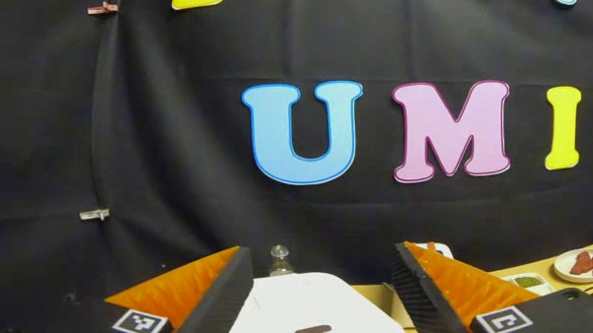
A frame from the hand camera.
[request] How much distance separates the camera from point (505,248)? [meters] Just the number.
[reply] 0.765
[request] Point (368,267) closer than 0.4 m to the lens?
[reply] no
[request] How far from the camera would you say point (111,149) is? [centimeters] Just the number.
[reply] 88.0
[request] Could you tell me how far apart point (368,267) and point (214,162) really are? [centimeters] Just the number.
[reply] 55.4
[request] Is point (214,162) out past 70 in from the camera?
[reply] no
